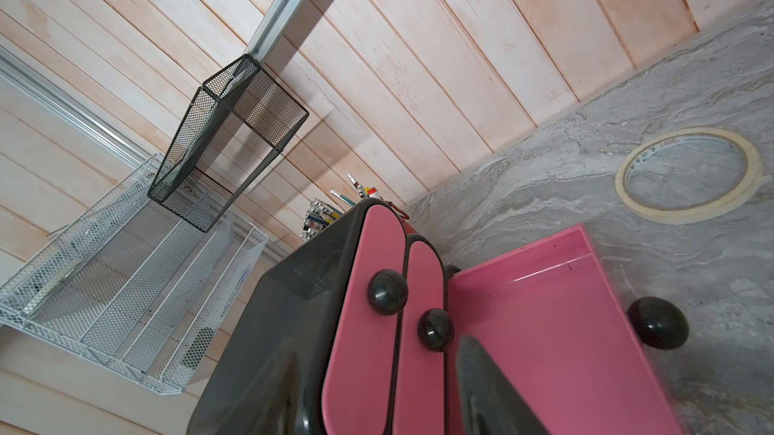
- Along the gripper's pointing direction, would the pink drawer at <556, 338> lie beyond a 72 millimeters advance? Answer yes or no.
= yes
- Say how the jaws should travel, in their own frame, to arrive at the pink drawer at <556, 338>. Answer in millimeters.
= right 149, down 144 and forward 119
